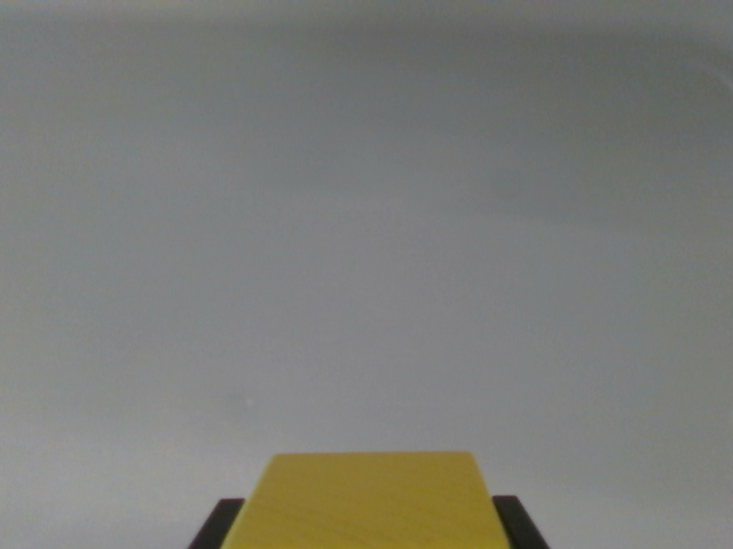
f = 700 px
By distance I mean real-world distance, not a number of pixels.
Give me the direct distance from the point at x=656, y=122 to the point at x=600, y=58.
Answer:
~4 cm
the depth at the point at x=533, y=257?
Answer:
~32 cm
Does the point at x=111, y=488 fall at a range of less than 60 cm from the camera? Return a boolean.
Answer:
True
